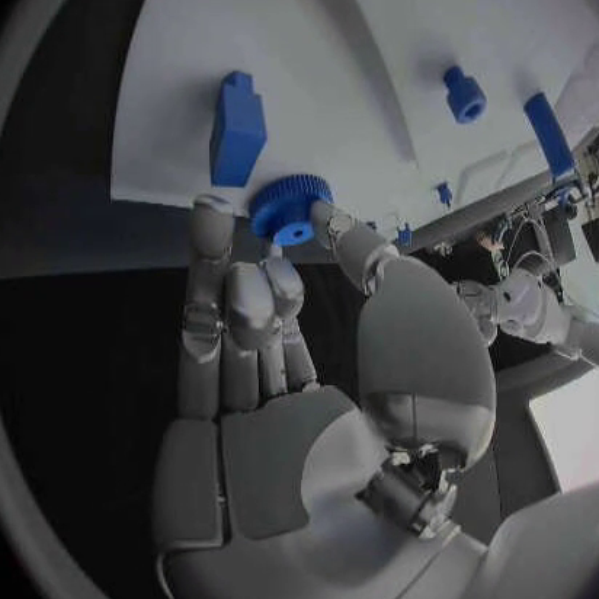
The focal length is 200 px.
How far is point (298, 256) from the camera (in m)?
0.325
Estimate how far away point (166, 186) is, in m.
0.083
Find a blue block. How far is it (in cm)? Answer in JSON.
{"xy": [239, 134], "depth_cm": 4.5}
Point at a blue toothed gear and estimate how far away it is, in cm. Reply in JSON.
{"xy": [281, 211], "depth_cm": 12.8}
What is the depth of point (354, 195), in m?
0.162
